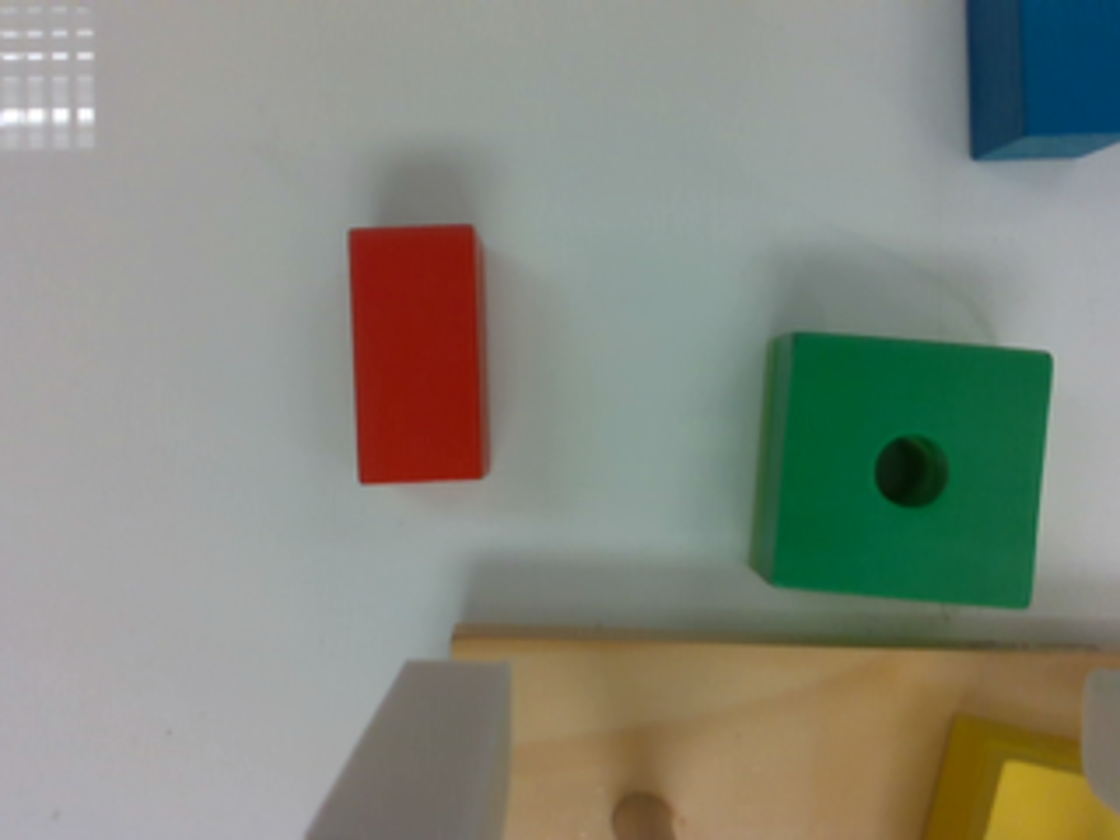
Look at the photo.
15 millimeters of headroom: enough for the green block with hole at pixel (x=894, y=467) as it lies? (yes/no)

No.

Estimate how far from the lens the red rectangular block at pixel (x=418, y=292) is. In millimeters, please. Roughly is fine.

Approx. 246 millimeters.

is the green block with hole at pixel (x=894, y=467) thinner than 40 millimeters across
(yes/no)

No.

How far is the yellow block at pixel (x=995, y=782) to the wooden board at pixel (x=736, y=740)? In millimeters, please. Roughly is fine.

Approx. 60 millimeters.

